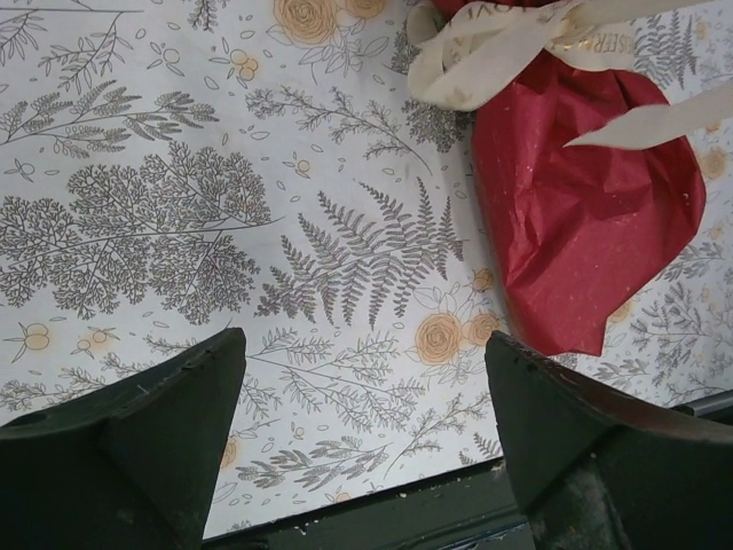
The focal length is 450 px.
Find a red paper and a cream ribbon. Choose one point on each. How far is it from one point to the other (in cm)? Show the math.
Red paper: at (586, 222), depth ≈ 27.4 cm
Cream ribbon: at (466, 62), depth ≈ 22.1 cm
Gap across the image ≈ 11.3 cm
Depth gap = 27.4 - 22.1 = 5.3 cm
Total distance = √(gap across the image² + depth gap²) = √(11.3² + 5.3²) = 12.5 cm
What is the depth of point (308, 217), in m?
0.289
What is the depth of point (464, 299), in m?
0.341
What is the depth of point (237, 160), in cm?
26.8
